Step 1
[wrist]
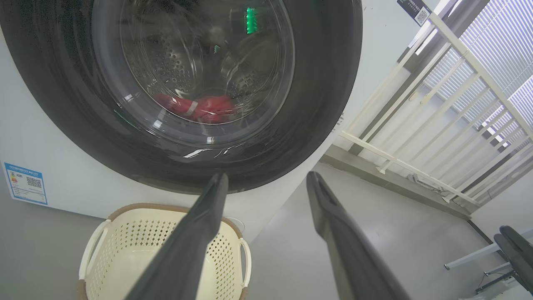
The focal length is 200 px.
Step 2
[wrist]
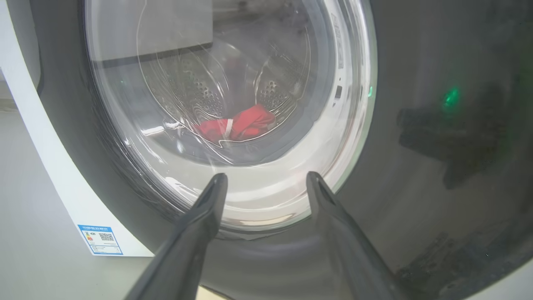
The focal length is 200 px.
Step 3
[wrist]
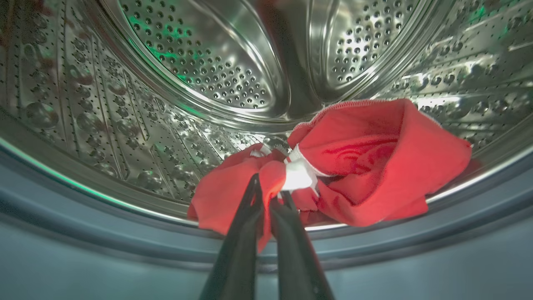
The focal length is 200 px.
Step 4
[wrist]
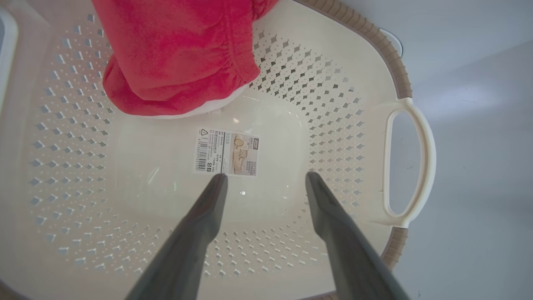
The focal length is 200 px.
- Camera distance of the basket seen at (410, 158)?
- 410 millimetres
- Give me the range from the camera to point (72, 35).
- 140 millimetres
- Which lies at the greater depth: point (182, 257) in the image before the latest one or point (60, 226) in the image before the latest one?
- Point (182, 257) in the image before the latest one
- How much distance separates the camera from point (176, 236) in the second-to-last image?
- 155 millimetres
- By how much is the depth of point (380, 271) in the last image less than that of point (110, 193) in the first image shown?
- 376 millimetres
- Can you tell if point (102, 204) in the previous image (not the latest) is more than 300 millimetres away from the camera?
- No
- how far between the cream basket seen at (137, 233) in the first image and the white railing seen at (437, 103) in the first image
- 1892 millimetres
